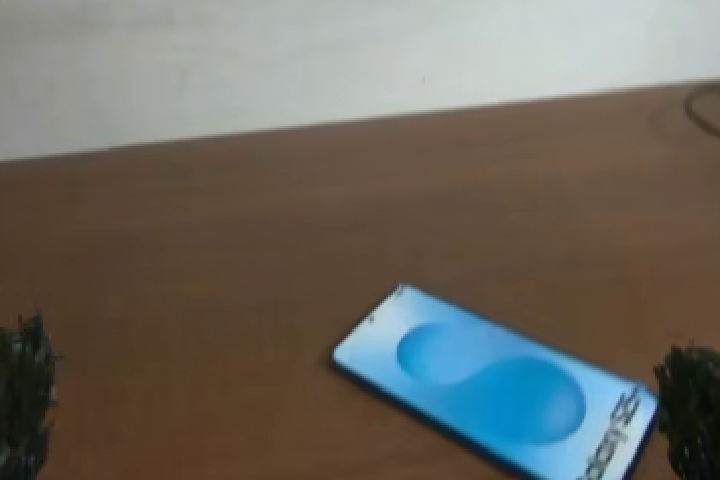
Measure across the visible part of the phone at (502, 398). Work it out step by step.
Physical size ≈ 15.8 cm
Endpoints: (354, 331), (636, 458)
Apparent size = sqrt((636 - 354)^2 + (458 - 331)^2) = 309 px
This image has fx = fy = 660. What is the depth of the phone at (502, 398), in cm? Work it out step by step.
Depth = focal length * physical size / apparent size = 660 * 15.8 / 309 = 33.7 cm
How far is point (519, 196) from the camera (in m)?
0.51
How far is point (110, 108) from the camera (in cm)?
61.6
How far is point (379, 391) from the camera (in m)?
0.35
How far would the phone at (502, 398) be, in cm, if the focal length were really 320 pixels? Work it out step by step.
Depth = focal length * physical size / apparent size = 320 * 15.8 / 309 = 16.4 cm
